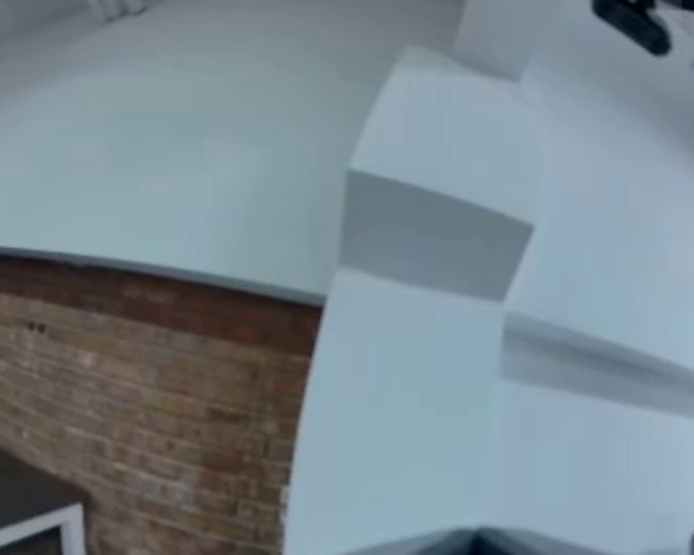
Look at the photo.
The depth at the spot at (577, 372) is 75.3 centimetres.
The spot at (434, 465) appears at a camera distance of 54.1 centimetres.
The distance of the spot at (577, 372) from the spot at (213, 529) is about 116.7 centimetres.
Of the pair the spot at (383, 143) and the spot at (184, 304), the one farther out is the spot at (184, 304).
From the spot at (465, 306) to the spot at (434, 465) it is 36.6 centimetres.
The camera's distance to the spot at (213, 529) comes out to 68.5 centimetres.
